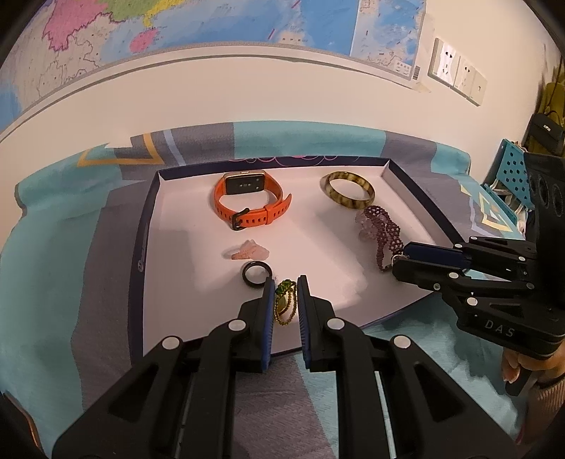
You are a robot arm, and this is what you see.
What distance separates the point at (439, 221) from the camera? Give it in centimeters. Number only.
20.6
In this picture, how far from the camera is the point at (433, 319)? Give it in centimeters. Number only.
14.5
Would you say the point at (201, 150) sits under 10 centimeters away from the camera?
No.
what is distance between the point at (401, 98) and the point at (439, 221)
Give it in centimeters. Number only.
24.0
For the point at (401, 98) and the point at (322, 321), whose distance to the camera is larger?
point at (401, 98)
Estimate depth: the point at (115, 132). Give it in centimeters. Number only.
21.0
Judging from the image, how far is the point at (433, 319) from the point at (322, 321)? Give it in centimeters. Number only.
13.7
